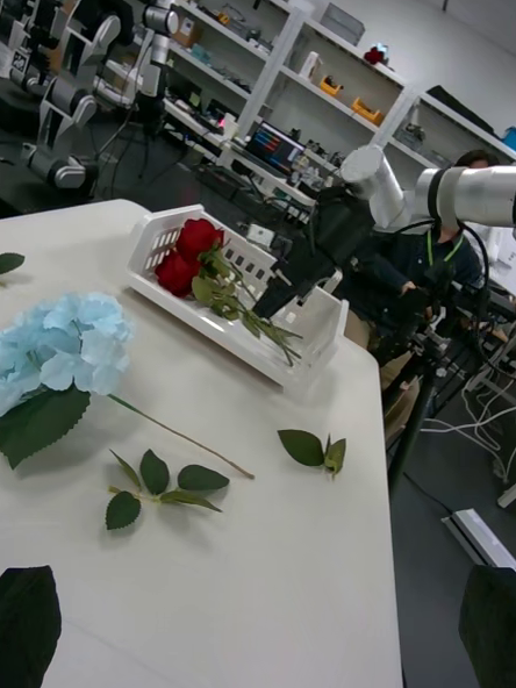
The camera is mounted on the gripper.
How far into the scene is point x=305, y=501, counting from the camera? Use a full sentence.

Point x=305, y=501 is at a depth of 56 cm.

Find the depth of point x=492, y=409. Use a full sentence.

From the lens, point x=492, y=409 is about 364 cm away.

Judge whether point x=93, y=24 lies more than 300 cm away from the camera. Answer yes or no.

no

How far away from the viewer does point x=416, y=409 sit? Use a full sentence.

The camera is separated from point x=416, y=409 by 122 cm.

what's the real distance point x=416, y=409 to point x=305, y=501
Use a full sentence.

The distance separating point x=416, y=409 and point x=305, y=501 is roughly 76 cm.

What's the depth of point x=253, y=90 in this frame? Use a full sentence.

Point x=253, y=90 lies at roughly 510 cm from the camera.

Is point x=410, y=586 less than 85 cm from the camera? Answer yes or no.

no

